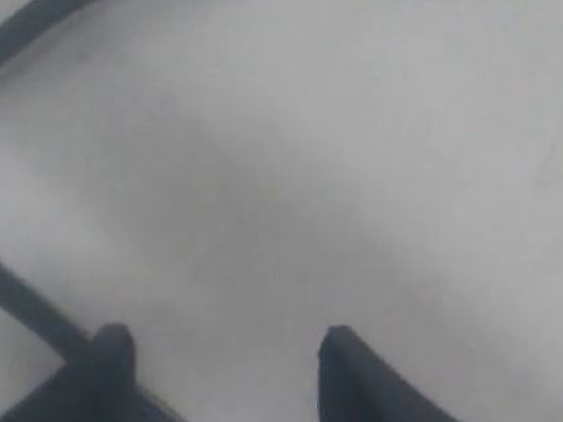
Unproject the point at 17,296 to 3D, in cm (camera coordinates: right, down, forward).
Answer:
(-5.9, 1.9, 14.1)

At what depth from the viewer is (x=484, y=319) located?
0.574 feet

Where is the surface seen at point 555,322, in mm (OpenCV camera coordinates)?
(74, 30, 181)

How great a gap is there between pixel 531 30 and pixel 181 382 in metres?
0.127

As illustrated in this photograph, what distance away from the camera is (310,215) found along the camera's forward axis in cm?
16.0

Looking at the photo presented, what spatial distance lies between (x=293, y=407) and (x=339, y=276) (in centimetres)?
3.4

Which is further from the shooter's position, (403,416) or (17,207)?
(17,207)

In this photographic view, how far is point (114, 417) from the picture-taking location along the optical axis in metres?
0.099

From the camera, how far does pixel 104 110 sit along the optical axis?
143 millimetres

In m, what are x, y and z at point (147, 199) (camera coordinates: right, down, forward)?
(-0.031, -0.003, 0.147)

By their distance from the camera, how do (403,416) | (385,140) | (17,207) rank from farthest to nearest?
(385,140) > (17,207) > (403,416)

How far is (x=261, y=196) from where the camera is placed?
15.5cm

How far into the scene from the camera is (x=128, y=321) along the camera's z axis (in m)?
0.148

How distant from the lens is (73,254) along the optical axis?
14.4 centimetres

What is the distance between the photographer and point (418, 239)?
0.555ft

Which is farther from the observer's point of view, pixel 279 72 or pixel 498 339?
pixel 498 339

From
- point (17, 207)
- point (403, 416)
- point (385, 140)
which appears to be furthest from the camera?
point (385, 140)

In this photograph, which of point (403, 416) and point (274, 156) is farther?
point (274, 156)

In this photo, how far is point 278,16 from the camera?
154 mm

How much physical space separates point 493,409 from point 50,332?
0.117m

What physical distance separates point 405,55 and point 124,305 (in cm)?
9.3

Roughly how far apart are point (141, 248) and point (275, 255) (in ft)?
0.107

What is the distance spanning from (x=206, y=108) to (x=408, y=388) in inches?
3.24
